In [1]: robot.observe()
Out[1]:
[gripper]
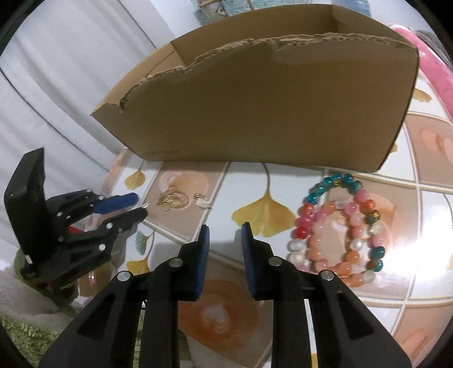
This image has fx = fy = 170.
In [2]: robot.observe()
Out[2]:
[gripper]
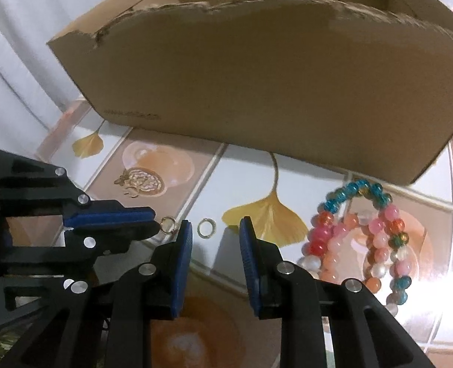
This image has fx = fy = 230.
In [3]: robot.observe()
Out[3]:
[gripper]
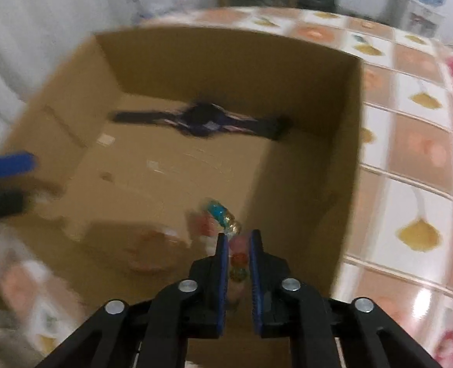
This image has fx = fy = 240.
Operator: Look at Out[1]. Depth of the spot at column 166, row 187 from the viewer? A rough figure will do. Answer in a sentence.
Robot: I'd estimate 20 cm.
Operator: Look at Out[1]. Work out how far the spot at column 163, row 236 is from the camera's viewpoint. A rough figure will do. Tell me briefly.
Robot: 17 cm, roughly.
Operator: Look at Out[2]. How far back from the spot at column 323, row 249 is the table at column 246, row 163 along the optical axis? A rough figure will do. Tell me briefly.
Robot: Around 4 cm deeper.
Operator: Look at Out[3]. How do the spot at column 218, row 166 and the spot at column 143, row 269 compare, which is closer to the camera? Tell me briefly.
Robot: Closer: the spot at column 143, row 269
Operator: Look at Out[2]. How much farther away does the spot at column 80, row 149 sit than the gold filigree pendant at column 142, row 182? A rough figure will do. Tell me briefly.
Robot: Close to 4 cm.
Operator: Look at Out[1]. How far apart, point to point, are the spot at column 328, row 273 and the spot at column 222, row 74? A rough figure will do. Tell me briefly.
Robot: Best guess: 12 cm.
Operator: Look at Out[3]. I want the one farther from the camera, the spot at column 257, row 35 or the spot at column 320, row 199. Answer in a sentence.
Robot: The spot at column 320, row 199 is the farther one.
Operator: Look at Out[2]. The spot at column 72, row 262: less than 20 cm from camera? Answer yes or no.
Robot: yes
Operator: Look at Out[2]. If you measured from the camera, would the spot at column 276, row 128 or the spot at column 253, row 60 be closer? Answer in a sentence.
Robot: The spot at column 253, row 60 is nearer.
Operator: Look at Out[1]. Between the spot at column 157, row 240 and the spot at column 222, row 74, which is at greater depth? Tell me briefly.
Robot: Farther: the spot at column 157, row 240
